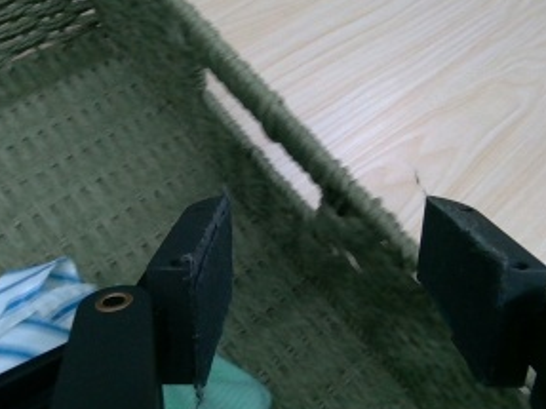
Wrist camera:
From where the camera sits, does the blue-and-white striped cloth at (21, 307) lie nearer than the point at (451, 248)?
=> No
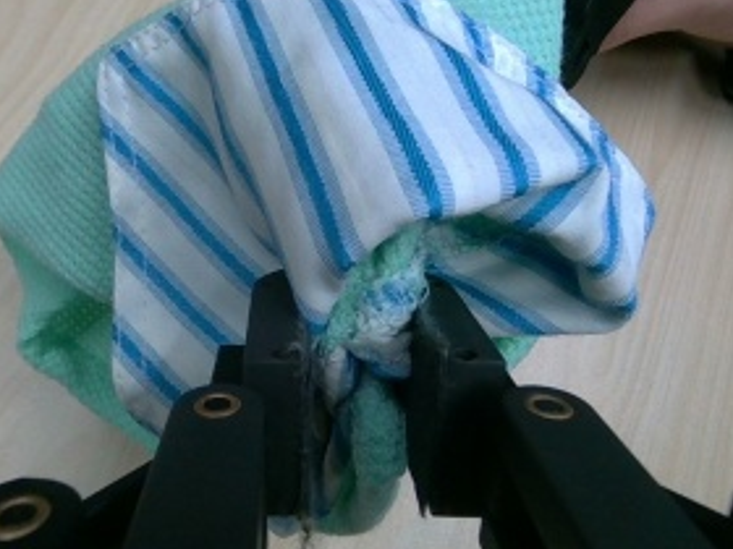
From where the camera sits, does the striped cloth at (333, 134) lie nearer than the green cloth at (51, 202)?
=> Yes
